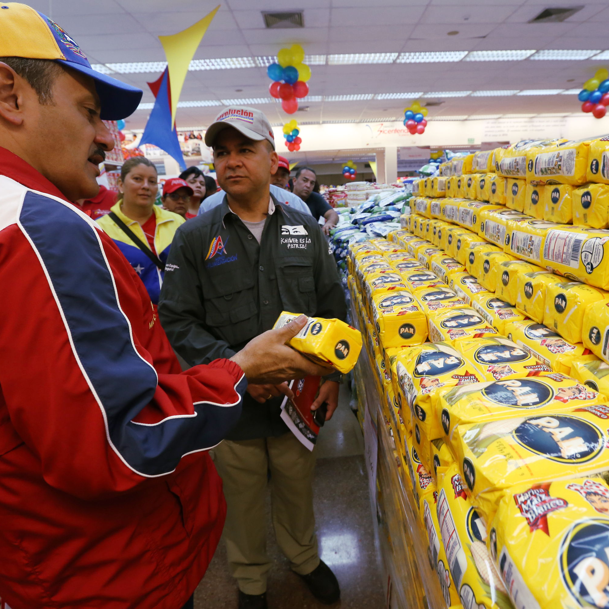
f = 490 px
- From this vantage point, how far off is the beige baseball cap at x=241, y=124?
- 148.1 cm.
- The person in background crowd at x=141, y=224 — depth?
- 242.7 cm.
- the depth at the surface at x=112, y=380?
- 74.9 cm.
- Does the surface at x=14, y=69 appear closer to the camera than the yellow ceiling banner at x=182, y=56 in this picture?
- Yes.
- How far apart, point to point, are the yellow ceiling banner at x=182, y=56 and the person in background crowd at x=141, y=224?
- 107.1 cm.
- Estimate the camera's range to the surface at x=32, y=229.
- 73.6 cm.
